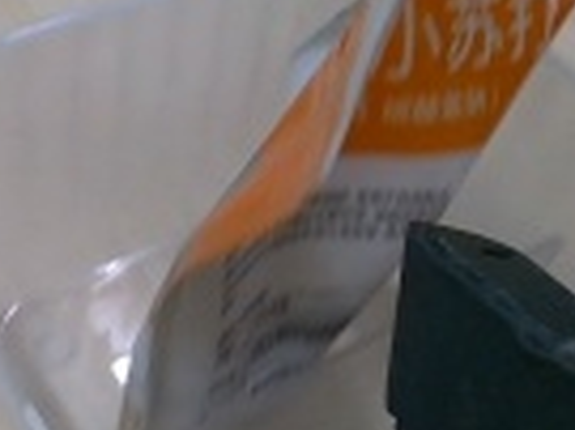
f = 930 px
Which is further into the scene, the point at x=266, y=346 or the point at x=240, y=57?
the point at x=240, y=57
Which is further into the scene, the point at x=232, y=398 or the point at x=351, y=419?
the point at x=351, y=419
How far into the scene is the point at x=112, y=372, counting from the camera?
25.7 cm
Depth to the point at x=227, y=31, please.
25.1 cm
